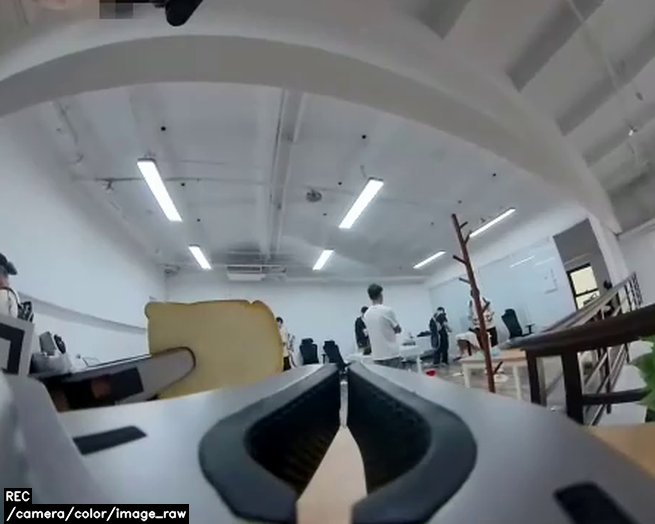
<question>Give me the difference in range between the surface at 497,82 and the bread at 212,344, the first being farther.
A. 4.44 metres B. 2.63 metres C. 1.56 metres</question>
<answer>C</answer>
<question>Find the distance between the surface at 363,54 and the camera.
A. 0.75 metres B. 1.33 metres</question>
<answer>A</answer>
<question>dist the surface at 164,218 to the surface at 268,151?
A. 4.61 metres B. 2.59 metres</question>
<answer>B</answer>
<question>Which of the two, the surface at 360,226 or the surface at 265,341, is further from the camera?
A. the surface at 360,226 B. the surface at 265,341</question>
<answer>A</answer>
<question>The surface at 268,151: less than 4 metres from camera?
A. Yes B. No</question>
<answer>A</answer>
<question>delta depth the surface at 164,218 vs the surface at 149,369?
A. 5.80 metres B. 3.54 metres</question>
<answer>B</answer>
